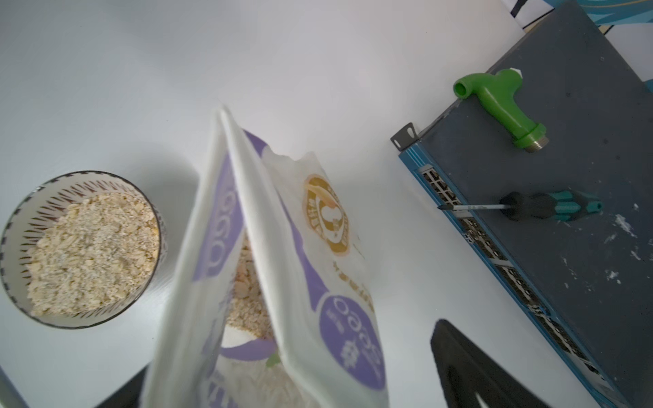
Distance from camera to the spot at [470, 177]: does it exceed 19 cm?
Options: No | Yes
Answer: Yes
Camera-to-spot at [420, 108] range?
Options: 81.7 cm | 49.2 cm | 29.6 cm
Answer: 29.6 cm
What's the depth of the spot at [242, 39] in this frame?
Options: 70.3 cm | 44.0 cm | 27.6 cm | 112.1 cm
Answer: 27.6 cm
